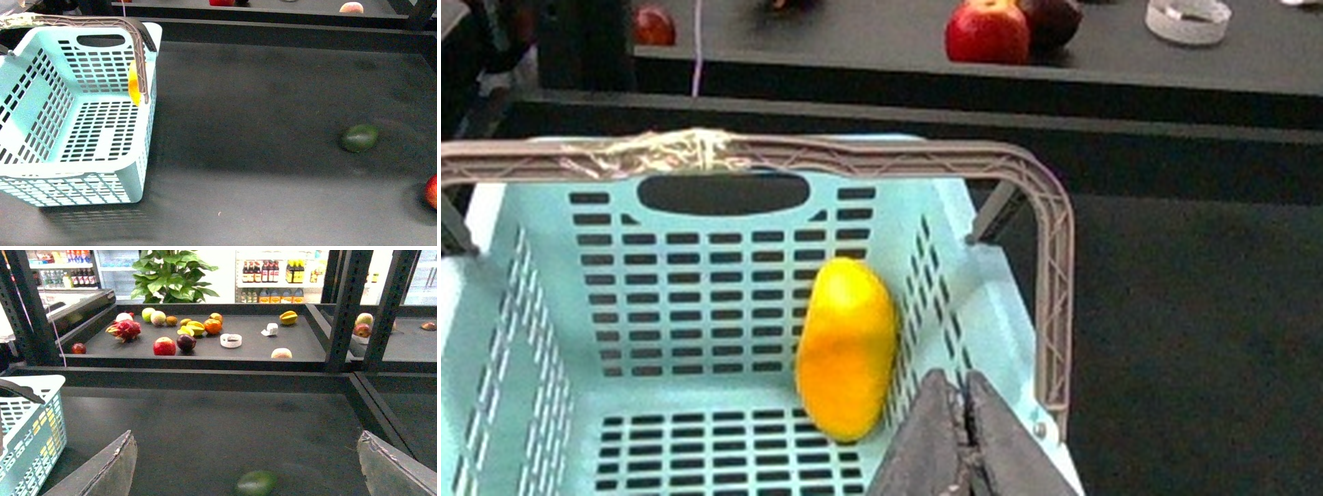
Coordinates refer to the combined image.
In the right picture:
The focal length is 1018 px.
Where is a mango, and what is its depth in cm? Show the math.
Pixel: (849, 344)
Opposite edges: (828, 436), (867, 267)
Span in pixels = √((867 - 828)² + (436 - 267)²) = 173 px
Actual span ≈ 11.9 cm
Depth = focal length · actual span / span in pixels = 1018 · 11.9 / 173 = 70.0 cm
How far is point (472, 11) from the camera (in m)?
0.921
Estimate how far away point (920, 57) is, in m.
1.223
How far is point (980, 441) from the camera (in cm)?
8.6
